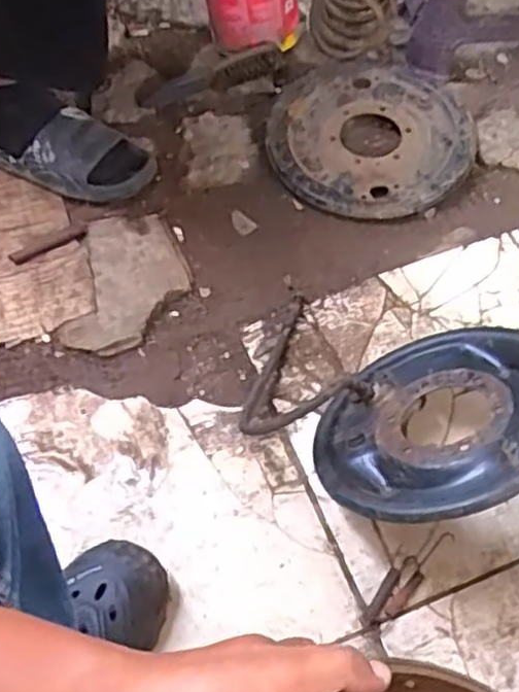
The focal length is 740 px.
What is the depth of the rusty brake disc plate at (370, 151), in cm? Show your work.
Endpoints: (264, 142), (476, 142)
Physical span ≈ 32.2 cm
Apparent span = 476 - 264 = 212 px
Depth = focal length * physical span / apparent span = 740 * 32.2 / 212 = 112.4 cm
